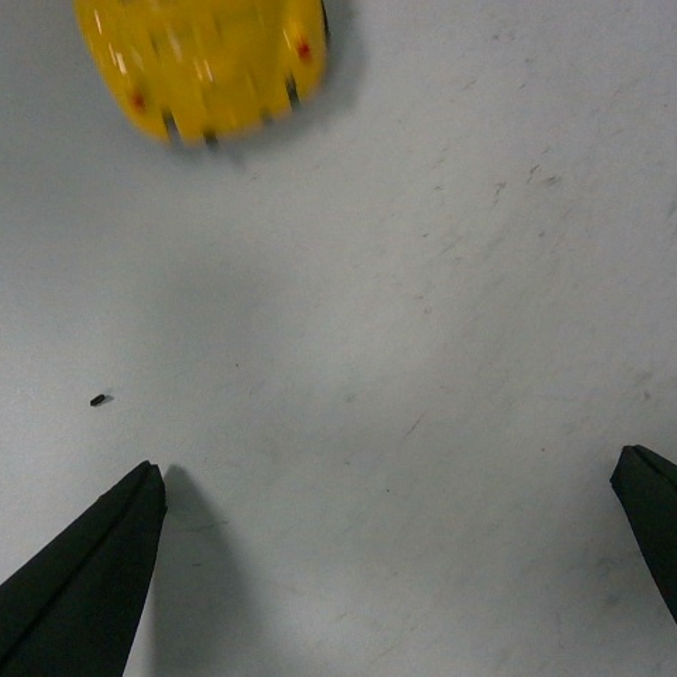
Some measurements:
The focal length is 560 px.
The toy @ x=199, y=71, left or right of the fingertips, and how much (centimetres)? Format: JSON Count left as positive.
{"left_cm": 3.0}

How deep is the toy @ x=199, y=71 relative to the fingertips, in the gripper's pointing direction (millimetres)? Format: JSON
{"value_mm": 38}

